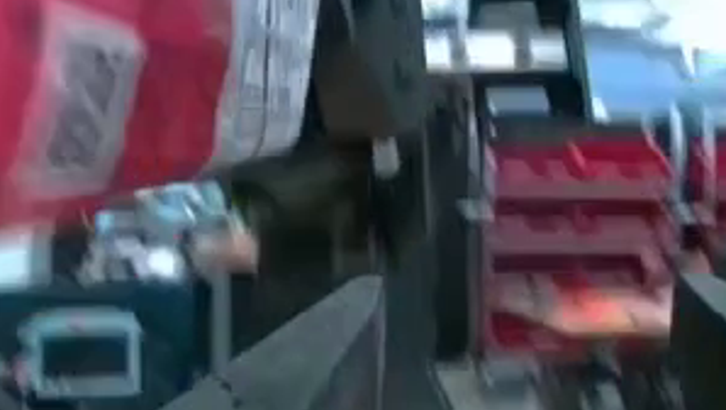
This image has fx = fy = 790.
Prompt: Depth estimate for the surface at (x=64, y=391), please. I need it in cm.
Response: 246 cm.

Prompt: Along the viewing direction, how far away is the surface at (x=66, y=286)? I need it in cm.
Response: 255 cm.

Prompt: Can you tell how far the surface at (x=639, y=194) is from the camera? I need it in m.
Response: 4.14 m.

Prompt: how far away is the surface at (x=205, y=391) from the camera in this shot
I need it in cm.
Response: 7 cm.

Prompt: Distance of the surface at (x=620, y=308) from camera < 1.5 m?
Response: No.

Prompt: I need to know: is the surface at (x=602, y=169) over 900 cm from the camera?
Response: No.

